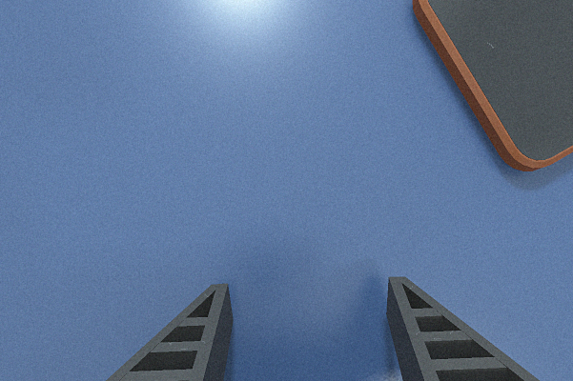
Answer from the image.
Tool tip moves 2 cm along its heading. Still short of the surface at (156, 2) afterwards? Reply YES or NO. YES
Give the depth of the surface at (499, 277) relative to the camera. Use cm. No need to be exact. Number only. 13
Is the surface at (156, 2) rightward of where the gripper currently is? Reply YES or NO. NO
My camera shows the surface at (156, 2); should I move up or down in this frame to point straight at it? up
